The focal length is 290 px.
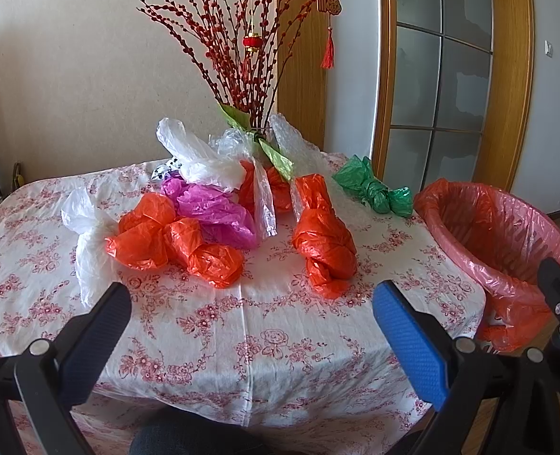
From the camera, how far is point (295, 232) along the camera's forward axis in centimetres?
28.1

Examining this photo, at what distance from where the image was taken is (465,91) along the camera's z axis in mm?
1256

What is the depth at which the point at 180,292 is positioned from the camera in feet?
0.821

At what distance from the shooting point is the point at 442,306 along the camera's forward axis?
24.6 cm

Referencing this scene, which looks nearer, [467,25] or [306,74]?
[306,74]

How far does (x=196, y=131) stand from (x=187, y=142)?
0.597 meters

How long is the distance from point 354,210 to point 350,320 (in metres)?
0.189

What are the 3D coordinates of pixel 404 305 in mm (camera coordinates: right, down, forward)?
(44, 28, 94)

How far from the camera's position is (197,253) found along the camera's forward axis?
260mm

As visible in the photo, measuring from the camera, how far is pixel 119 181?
42.0cm

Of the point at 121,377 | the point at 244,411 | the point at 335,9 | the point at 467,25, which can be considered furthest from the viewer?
the point at 467,25

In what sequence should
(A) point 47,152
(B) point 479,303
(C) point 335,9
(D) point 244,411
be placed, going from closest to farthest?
(D) point 244,411, (B) point 479,303, (C) point 335,9, (A) point 47,152

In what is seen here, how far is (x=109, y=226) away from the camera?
0.894 ft

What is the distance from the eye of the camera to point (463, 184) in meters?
0.445

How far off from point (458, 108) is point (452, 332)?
1.548m

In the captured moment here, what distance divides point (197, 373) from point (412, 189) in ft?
5.301

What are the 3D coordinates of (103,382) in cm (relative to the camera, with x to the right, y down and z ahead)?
(-13.1, 12.4, 17.2)

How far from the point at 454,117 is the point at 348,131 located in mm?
862

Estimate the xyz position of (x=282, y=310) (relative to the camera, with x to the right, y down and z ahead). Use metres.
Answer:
(0.003, 0.071, 0.243)

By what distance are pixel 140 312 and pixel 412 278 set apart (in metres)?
0.263

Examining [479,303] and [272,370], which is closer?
[272,370]

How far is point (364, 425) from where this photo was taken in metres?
0.335
